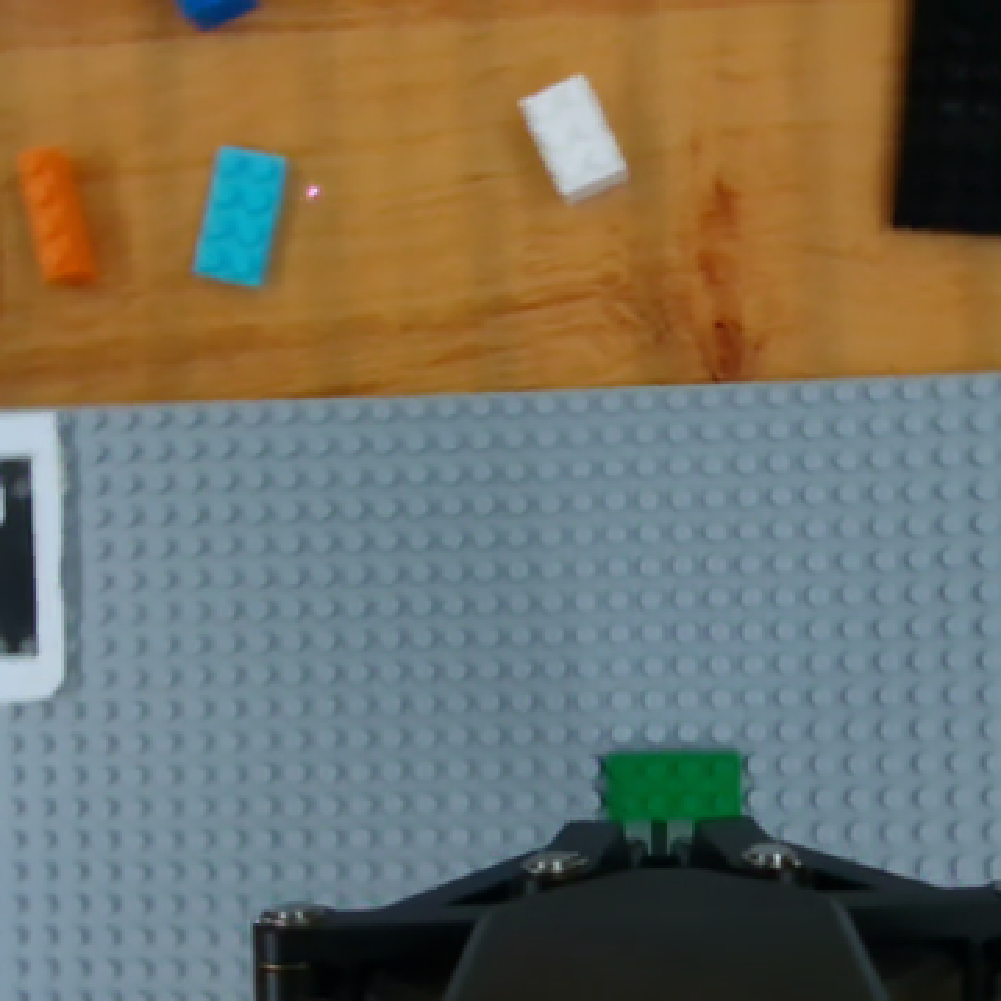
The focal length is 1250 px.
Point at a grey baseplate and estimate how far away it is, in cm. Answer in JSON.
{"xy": [421, 596], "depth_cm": 29.9}
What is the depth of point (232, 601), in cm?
30.1
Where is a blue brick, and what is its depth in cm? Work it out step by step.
Pixel: (243, 212)
Edge pixels: (227, 282), (254, 151)
Size in the image = sqrt((254 - 227)**2 + (282 - 151)**2) = 134 px
Actual size ~ 3.2 cm
Depth = focal length * actual size / size in the image = 1250 * 3.2 / 134 = 29.9 cm
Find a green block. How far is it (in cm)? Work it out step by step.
Pixel: (663, 782)
Edge pixels: (607, 786), (741, 786)
Size in the image = 741 - 607 = 134 px
Actual size ~ 3.1 cm
Depth = focal length * actual size / size in the image = 1250 * 3.1 / 134 = 28.9 cm
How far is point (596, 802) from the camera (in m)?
0.295
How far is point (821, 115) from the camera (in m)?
0.296
